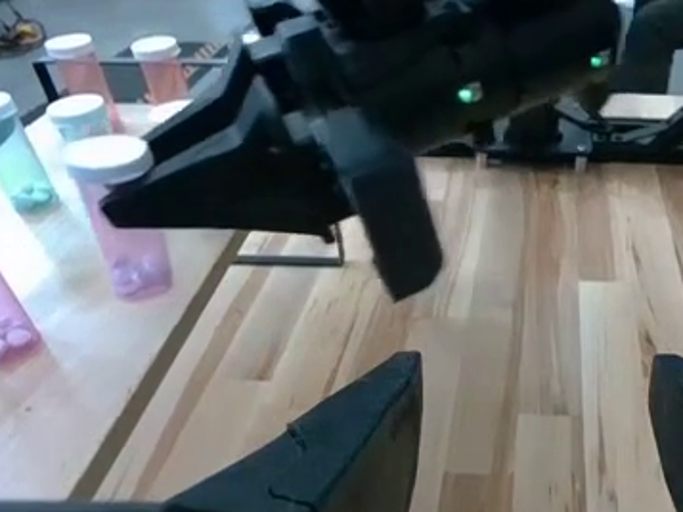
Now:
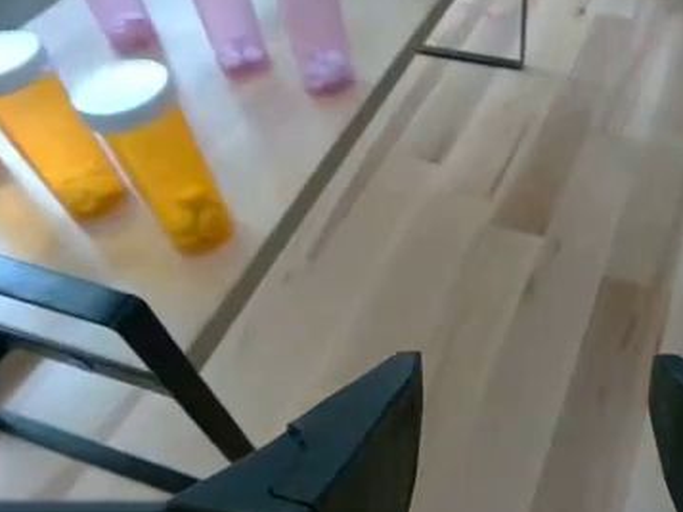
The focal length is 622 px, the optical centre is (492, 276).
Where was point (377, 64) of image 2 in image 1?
[162, 326]
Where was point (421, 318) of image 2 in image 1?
out of view
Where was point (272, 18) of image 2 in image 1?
[47, 289]
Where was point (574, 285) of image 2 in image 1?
[417, 488]
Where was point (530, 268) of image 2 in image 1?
hidden
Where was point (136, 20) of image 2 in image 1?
out of view
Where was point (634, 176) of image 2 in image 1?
[462, 358]
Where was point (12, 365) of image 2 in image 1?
out of view
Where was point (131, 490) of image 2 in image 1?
out of view
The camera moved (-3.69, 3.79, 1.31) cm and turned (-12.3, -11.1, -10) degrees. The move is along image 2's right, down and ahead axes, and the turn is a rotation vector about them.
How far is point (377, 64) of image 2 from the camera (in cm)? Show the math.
Match in image 1: (162, 326)
Lens distortion: small
Without the rotation = (162, 326) rotated by (12.3, 11.1, 10) degrees = (308, 149)
Shift in y = 149 - 64 = 85 px
Pixels from centre = 149 - 276 = -127 px
Depth = (focal length × move down - pixels from centre × move ahead) / shift = (622 × 3.79 - (-127) × 1.31) / 85 = (2357.38 - (-166.37)) / 85 = 2523.75 / 85 = 29.7 cm
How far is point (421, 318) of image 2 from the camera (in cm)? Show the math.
Match in image 1: out of view, so can't triangulate
Depth by eye ≈ 38.0 cm
